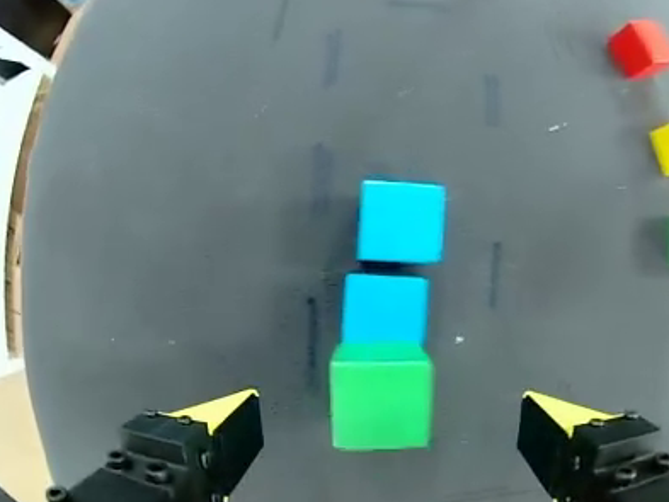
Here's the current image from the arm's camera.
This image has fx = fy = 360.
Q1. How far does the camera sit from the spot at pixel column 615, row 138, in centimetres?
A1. 15.1 cm.

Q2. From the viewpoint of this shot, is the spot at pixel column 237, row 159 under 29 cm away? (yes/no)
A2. Yes.

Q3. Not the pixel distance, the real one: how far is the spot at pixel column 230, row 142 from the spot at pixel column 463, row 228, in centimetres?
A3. 12.1 cm.

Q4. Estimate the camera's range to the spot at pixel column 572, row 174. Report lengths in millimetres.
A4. 153 mm.

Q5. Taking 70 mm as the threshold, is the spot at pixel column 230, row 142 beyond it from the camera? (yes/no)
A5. Yes.

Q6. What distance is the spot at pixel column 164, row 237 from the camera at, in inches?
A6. 6.7 in.

